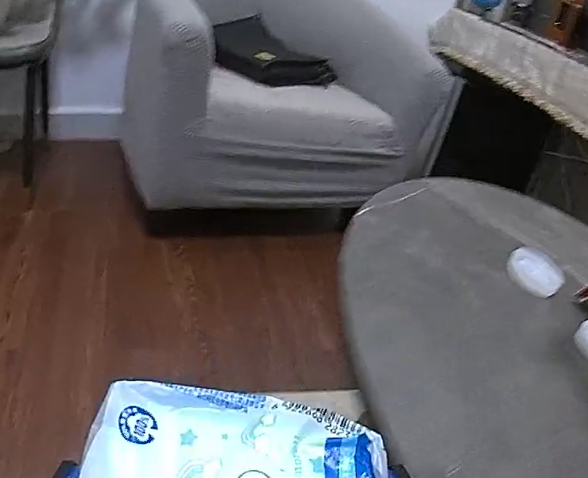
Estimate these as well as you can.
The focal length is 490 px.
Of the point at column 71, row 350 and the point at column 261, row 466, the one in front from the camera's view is the point at column 261, row 466.
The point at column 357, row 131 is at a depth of 113.1 cm.
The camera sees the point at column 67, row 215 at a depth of 113.8 cm.
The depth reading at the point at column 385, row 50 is 120.1 cm.
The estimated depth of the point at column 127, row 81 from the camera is 115.7 cm.
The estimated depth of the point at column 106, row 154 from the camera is 146.6 cm.
